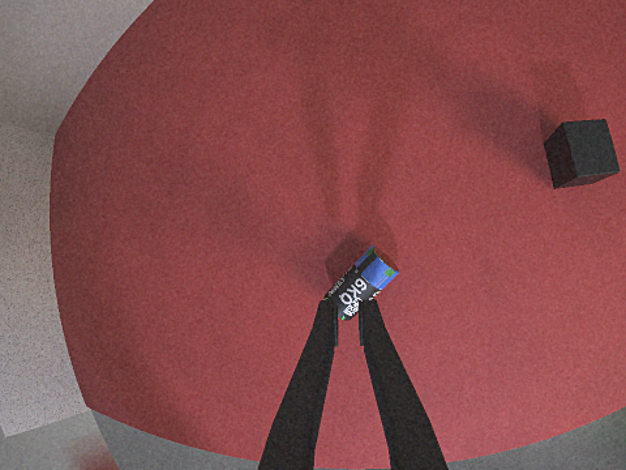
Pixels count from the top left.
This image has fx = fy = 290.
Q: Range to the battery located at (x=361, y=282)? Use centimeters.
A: Around 18.6 centimeters.
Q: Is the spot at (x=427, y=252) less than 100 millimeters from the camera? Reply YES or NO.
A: NO
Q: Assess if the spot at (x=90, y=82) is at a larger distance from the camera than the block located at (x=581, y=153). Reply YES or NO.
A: YES
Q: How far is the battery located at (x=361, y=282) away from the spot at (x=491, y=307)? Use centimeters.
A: Somewhere around 9.3 centimeters.
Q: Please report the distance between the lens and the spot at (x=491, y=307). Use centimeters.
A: Close to 17.1 centimeters.
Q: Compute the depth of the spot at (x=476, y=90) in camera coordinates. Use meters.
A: Looks like 0.175 meters.
